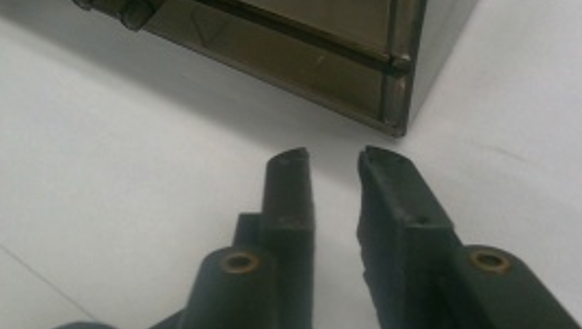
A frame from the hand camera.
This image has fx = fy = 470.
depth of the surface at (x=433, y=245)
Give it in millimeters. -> 75 mm
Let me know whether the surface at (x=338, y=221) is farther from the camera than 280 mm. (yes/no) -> no
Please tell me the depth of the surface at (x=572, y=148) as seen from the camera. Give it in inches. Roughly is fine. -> 6 in
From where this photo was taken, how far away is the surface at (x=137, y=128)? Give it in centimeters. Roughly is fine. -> 17 cm
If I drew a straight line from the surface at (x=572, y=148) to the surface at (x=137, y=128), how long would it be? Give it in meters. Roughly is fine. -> 0.15 m
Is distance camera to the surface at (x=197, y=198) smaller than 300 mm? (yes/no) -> yes
